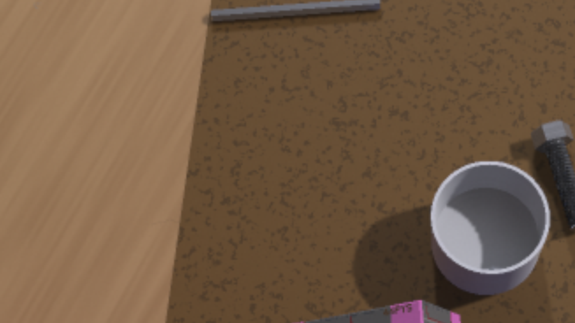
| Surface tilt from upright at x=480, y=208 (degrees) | 90 |
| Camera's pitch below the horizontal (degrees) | 68 |
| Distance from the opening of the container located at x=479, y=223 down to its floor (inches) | 0.9 |
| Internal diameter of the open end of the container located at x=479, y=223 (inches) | 1.4 |
